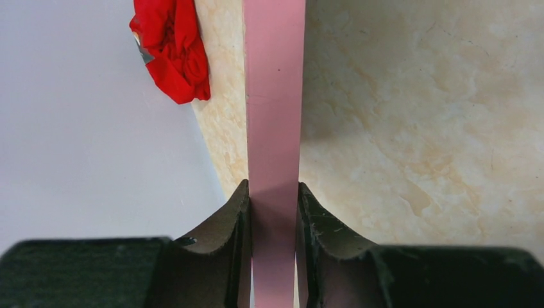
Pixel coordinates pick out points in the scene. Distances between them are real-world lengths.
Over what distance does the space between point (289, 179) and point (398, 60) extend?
22.8 cm

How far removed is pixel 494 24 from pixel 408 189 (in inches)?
6.67

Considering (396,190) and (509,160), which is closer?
(509,160)

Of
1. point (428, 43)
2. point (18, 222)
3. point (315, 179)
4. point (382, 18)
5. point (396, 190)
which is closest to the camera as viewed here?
point (428, 43)

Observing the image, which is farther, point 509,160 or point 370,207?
point 370,207

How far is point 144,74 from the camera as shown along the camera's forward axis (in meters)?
0.659

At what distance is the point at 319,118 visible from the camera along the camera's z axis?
375 mm

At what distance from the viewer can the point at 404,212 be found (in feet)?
1.039

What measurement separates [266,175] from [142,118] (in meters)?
0.612

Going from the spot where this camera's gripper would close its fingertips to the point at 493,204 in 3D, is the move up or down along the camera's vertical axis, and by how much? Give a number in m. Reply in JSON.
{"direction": "down", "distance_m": 0.026}

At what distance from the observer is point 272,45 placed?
0.296 ft

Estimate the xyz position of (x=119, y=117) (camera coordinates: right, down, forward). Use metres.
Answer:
(-0.346, -0.081, 0.607)

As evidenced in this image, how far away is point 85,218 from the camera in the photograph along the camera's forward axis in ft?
1.738

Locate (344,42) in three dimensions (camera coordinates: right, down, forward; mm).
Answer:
(78, -128, 317)

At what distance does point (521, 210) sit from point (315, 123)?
0.765ft

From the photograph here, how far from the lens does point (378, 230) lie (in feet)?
1.151

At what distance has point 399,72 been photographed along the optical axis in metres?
0.279

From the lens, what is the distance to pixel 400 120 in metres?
0.292

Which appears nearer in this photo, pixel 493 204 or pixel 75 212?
pixel 493 204

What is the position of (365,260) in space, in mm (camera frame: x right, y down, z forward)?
(13, 16, 42)

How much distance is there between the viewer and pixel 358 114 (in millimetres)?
329

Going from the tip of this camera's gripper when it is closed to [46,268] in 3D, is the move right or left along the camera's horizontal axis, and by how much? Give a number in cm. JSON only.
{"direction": "left", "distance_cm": 2.7}

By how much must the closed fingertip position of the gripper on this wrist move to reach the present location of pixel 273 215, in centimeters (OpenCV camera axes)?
(-0.1, 0.6, -3.3)

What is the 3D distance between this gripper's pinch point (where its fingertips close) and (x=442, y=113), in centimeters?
19.9

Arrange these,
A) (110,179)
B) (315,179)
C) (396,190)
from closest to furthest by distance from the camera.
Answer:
(396,190)
(315,179)
(110,179)

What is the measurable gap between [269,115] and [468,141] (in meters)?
0.231

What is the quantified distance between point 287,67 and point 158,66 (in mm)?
562
